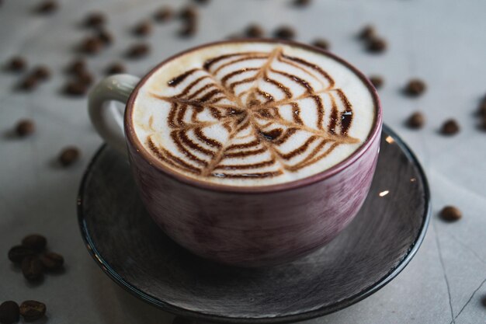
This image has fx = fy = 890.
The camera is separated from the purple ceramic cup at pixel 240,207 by 34.6 cm.
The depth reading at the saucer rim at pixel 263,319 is 35.0 cm.
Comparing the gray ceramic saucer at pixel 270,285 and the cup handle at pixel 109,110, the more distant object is the cup handle.
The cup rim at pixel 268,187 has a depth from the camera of 34.2 cm.
